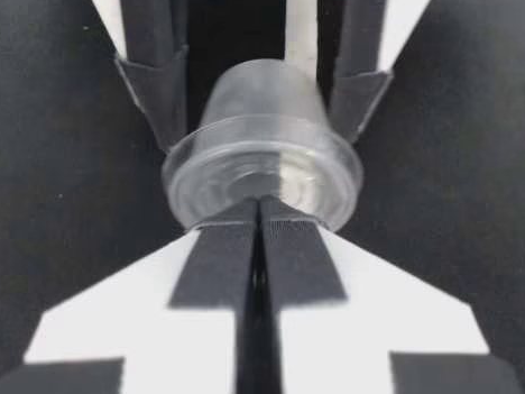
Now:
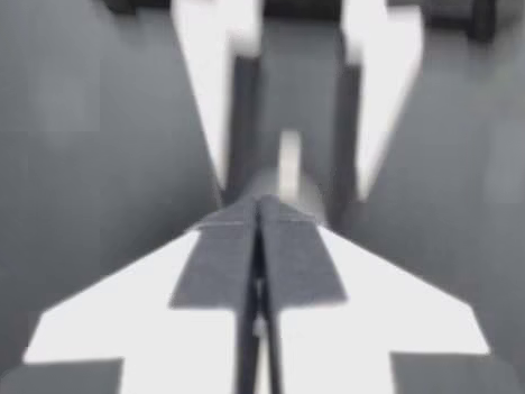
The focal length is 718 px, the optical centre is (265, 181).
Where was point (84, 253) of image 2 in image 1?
[6, 23]
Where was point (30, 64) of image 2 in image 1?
out of view
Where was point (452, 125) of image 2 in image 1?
out of view
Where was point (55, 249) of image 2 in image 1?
out of view
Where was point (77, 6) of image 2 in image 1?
out of view
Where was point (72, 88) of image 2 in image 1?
out of view
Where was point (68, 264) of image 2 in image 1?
out of view
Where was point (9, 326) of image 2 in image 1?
out of view
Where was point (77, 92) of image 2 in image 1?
out of view
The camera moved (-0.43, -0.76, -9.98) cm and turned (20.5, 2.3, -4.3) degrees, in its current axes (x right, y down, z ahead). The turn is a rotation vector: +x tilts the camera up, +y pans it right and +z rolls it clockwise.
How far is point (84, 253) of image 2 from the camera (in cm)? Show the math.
Same point in image 1: (6, 23)
Lens distortion: small
Without the rotation = (6, 23) rotated by (-20.5, -2.3, 4.3) degrees = (-19, 262)
Parallax in x = -19 - 84 = -103 px
Pixels from centre = -19 - 265 = -284 px
Depth = (focal length · move right - pixels from centre · move ahead) / parallax = (718 · (-0.43) - (-284) · (-9.98)) / (-103) = (-308.74 - 2834.32) / (-103) = -3143.06 / (-103) = 30.5 cm
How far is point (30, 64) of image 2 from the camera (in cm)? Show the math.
Same point in image 1: out of view, so can't triangulate
Depth by eye ≈ 36.0 cm
